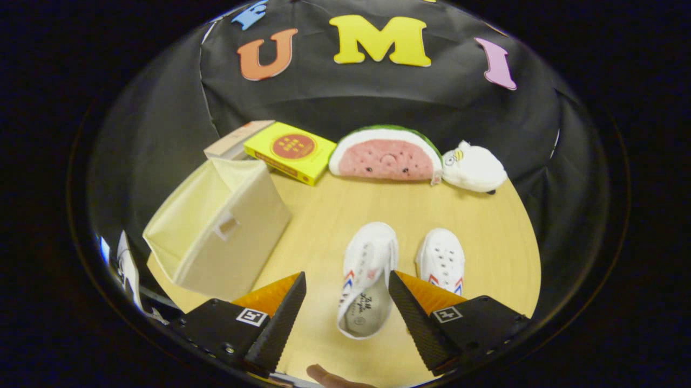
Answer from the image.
> How far back from the lens is point x=490, y=166?
(1) 1.352 meters (2) 0.672 meters (3) 0.334 meters (4) 0.166 meters
(3) 0.334 meters
> From the camera's viewpoint, is point x=306, y=97 closer in than point x=364, y=310?
(1) Yes (2) No
(2) No
> So how far away from us is point x=220, y=287 in this picture?
(1) 0.172 meters (2) 0.298 meters
(1) 0.172 meters
> Tell me if point x=302, y=249 is nearer to the camera than 0.2 meters.
(1) No (2) Yes
(1) No
> Compared with point x=356, y=191, is point x=214, y=160 farther from the camera?
(1) Yes (2) No
(2) No
> Work out how far point x=306, y=97 is from point x=302, y=249.
(1) 3.169 meters (2) 1.447 meters (3) 6.941 meters (4) 0.661 meters
(4) 0.661 meters
